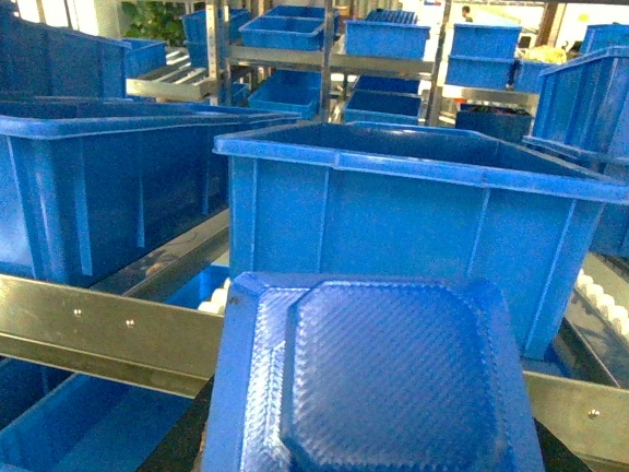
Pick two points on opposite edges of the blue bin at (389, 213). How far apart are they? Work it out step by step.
True size ≈ 31.6 cm
Opposite edges: (231, 170), (580, 266)
Size in pixels = √((580 − 231)² + (266 − 170)²) = 362 px
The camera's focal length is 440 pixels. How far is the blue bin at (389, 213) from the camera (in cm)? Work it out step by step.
Distance = focal length × true size ÷ size in pixels = 440 × 31.6 ÷ 362 = 38.4 cm
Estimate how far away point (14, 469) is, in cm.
67.8
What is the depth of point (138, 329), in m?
0.424
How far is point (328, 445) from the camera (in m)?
0.061
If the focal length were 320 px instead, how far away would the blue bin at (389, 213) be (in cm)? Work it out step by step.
Distance = focal length × true size ÷ size in pixels = 320 × 31.6 ÷ 362 = 27.9 cm
